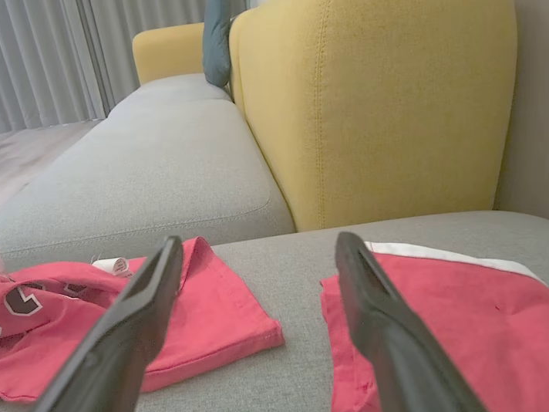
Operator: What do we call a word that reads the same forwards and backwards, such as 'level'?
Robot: A word like that is called a palindrome.
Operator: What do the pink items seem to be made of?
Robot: Woven fabric
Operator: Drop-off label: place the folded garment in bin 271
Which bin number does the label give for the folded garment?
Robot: Bin 271
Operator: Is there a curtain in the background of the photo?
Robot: Yes, there is.
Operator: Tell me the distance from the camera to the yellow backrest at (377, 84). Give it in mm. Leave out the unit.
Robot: 497
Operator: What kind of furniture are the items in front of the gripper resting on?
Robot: They are resting on the seat of a sofa.
